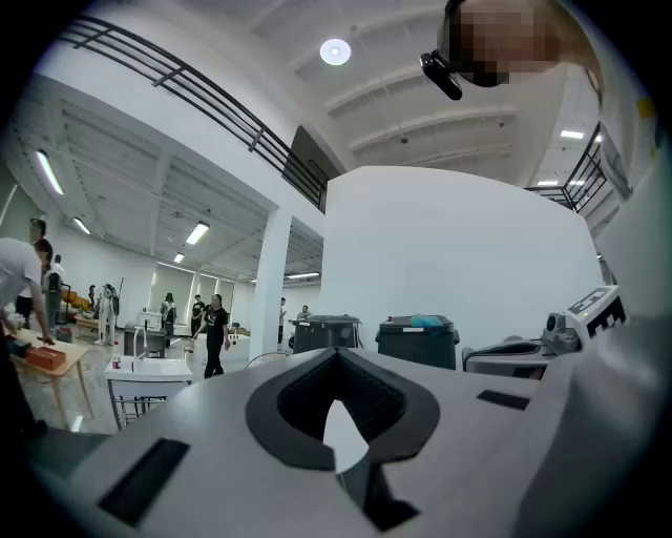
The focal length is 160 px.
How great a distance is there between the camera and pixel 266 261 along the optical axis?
5.636 feet

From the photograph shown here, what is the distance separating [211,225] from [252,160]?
1.87 m

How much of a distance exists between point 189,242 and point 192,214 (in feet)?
2.00

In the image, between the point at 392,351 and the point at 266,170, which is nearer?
the point at 392,351

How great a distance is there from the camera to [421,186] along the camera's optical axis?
2037mm

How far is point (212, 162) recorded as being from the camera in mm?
1117

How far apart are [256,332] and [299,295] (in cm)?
447.5

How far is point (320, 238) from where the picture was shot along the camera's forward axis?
2.70 metres

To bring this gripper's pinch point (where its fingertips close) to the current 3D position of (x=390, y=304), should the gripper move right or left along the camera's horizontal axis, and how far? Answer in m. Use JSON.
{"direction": "right", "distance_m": 0.660}

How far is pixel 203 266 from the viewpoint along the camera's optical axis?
4.59m

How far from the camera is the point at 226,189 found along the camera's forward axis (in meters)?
1.77

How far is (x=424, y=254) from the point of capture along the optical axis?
182.5 centimetres

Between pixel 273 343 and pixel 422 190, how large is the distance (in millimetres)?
2781

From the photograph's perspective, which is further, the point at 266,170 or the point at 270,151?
the point at 270,151

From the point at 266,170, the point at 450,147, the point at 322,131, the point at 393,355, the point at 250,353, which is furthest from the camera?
the point at 450,147

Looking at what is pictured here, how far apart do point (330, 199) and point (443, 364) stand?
296.8 centimetres

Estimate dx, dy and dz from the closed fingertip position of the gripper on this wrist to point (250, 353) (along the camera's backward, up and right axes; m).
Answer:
(-1.371, -0.837, -0.933)

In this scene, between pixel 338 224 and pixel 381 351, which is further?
pixel 338 224

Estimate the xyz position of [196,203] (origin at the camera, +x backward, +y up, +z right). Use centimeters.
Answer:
(-193.5, 108.4, -222.1)

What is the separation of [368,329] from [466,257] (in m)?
1.49

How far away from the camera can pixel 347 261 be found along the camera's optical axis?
234.9 centimetres

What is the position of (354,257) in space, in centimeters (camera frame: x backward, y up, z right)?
(-230.1, 19.3, 26.4)

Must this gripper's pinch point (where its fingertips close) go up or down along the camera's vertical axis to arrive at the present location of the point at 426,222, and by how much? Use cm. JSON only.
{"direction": "up", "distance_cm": 70.5}

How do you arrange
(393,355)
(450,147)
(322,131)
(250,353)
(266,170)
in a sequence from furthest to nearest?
(450,147) → (322,131) → (266,170) → (250,353) → (393,355)

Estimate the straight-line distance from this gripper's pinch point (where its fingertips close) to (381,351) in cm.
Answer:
115.5

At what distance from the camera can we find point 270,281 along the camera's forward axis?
5.364 feet

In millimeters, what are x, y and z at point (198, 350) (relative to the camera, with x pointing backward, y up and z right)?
(-2901, -1927, -3332)
